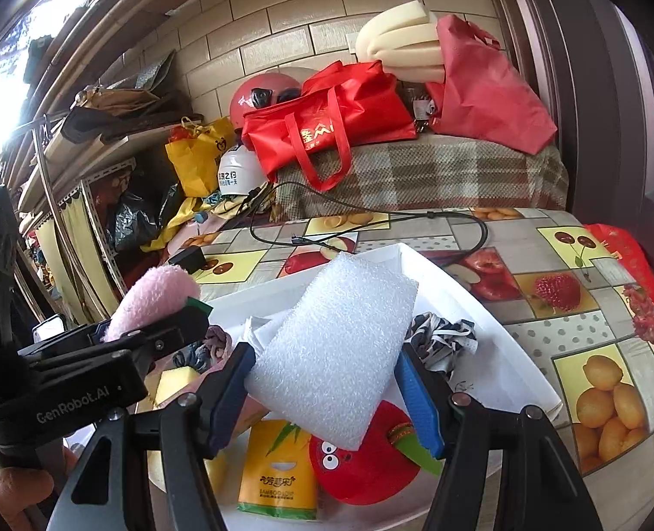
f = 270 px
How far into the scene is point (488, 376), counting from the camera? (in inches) The camera is 6.8 in from point (488, 376).
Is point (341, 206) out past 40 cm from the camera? Yes
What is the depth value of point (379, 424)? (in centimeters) The camera is 11.9 cm from point (379, 424).
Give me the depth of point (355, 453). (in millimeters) 103 mm from the camera.
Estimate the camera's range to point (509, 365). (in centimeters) 15.6 cm or so.
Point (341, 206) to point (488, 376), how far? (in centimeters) Estimated: 51.7 cm.
